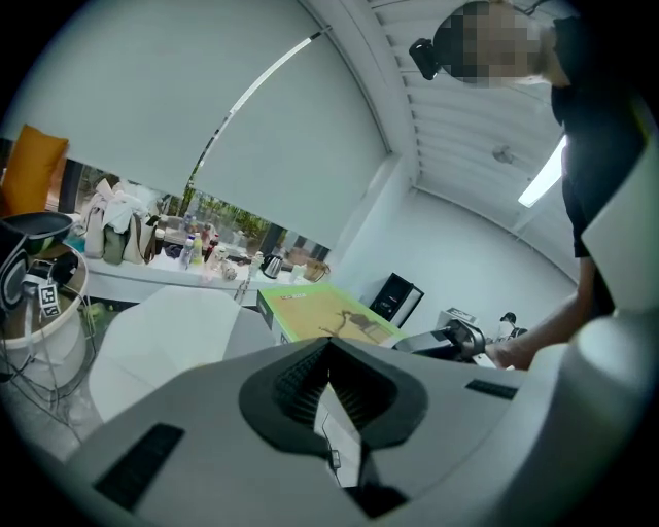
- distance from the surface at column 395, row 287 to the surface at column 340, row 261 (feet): 3
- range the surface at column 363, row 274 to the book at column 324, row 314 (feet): 9
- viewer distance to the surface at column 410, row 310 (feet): 8
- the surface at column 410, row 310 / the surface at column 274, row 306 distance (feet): 9
